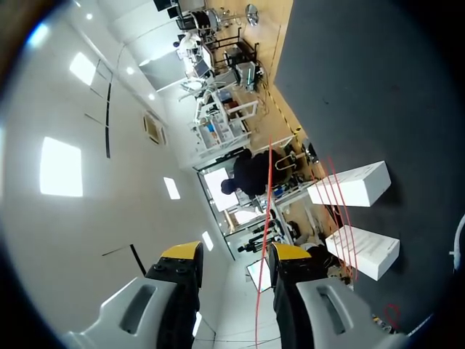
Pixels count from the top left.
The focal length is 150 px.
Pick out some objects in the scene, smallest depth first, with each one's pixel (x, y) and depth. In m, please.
- white box: [362, 186], 0.230 m
- computer monitor: [201, 67], 1.853 m
- computer monitor: [253, 269], 2.202 m
- computer monitor: [213, 179], 2.315 m

